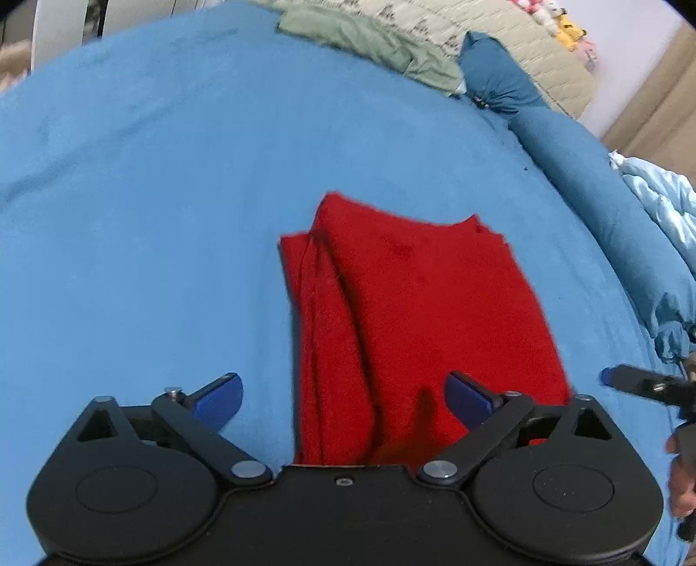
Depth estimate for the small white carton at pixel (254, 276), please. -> I don't see a small white carton.
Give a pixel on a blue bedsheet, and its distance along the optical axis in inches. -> (173, 183), 8.0 inches
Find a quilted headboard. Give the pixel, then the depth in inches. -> (522, 57), 37.7 inches
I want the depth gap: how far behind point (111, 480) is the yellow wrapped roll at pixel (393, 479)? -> I don't see the yellow wrapped roll anywhere in the frame.
